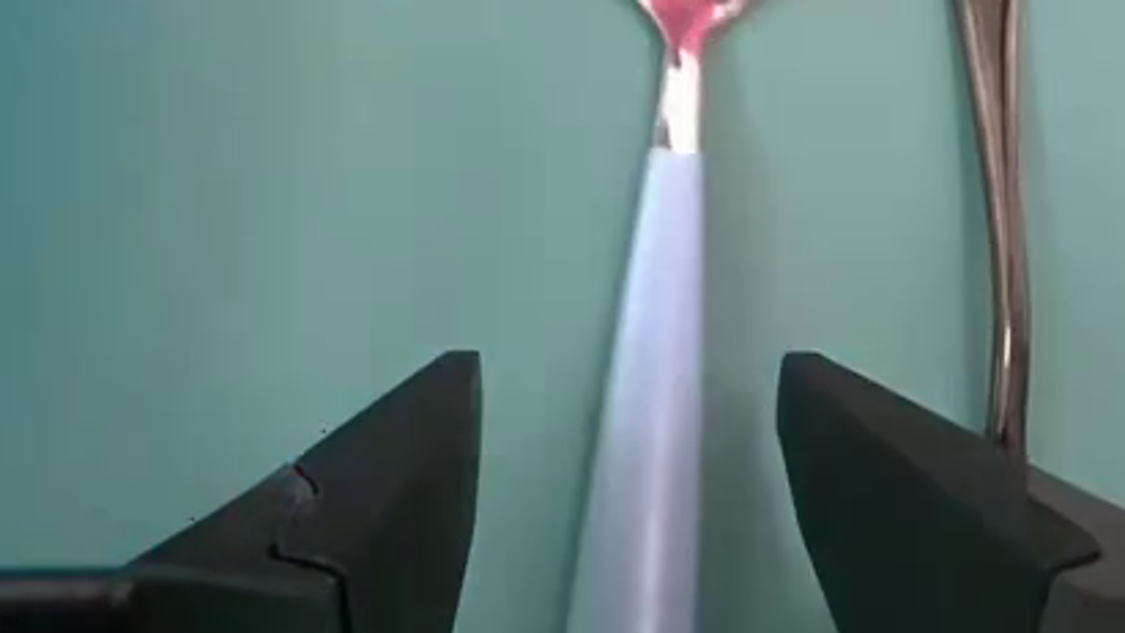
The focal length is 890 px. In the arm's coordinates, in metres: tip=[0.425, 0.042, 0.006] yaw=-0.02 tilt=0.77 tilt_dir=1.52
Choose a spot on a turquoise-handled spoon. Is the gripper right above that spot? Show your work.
Turquoise-handled spoon: at (647, 363)
Going straight down, the gripper lands at: (628, 399)
Gap right in the image ≈ 0.003 m
Gap up in the image ≈ 0.005 m
Image right, in the arm's axes = (cos(yaw), sin(yaw)) = (cos(-0.02), sin(-0.02)) = (1.000, -0.020)
Image up, in the arm's axes = (-sin(yaw), cos(yaw)) = (0.020, 1.000)
Move = gap right × image right + gap up × image up = 0.003 × (1.000, -0.020) + 0.005 × (0.020, 1.000) = (0.003, 0.005) m
Goal = tip + move = (0.425, 0.042) + (0.003, 0.005) = (0.428, 0.047) m
Distance to move = √(0.003² + 0.005²) = 0.006 m
Lined up (within 0.02 m)? 0.006 < 0.02, so yes
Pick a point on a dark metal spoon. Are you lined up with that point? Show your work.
Dark metal spoon: at (994, 143)
Going straight down, the gripper lands at: (628, 399)
Gap right in the image ≈ 0.058 m
Gap up in the image ≈ 0.040 m
Image right, in the arm's axes = (cos(yaw), sin(yaw)) = (cos(-0.02), sin(-0.02)) = (1.000, -0.020)
Image up, in the arm's axes = (-sin(yaw), cos(yaw)) = (0.020, 1.000)
Move = gap right × image right + gap up × image up = 0.058 × (1.000, -0.020) + 0.040 × (0.020, 1.000) = (0.059, 0.039) m
Goal = tip + move = (0.425, 0.042) + (0.059, 0.039) = (0.484, 0.081) m
Distance to move = √(0.059² + 0.039²) = 0.071 m
Lined up (within 0.02 m)? 0.071 ≥ 0.02, so no
